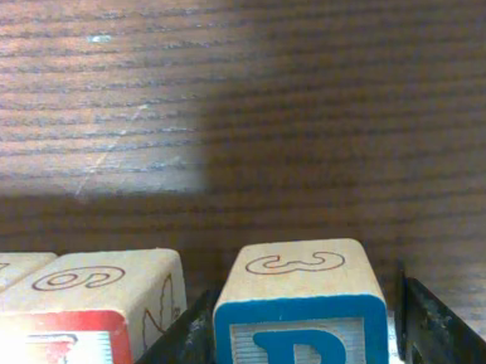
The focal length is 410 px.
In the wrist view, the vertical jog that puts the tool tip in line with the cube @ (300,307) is 2.0 centimeters up.
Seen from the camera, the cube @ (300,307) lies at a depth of 7.1 centimeters.
